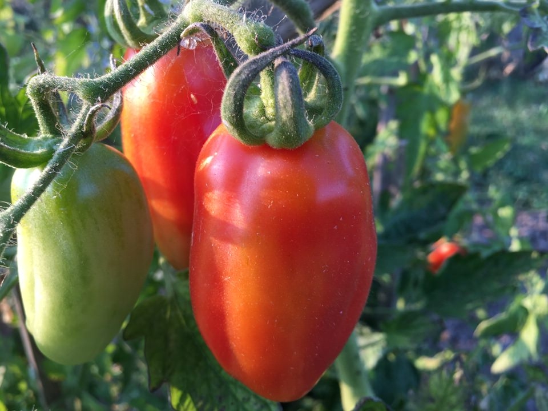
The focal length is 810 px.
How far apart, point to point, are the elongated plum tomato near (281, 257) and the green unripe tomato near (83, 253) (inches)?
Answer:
2.2
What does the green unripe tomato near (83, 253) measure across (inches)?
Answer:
1.4
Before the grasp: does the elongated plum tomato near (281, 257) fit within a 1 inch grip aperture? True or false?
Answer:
false
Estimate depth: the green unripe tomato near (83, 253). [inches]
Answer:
8.4
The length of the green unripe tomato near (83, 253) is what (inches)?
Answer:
2.3
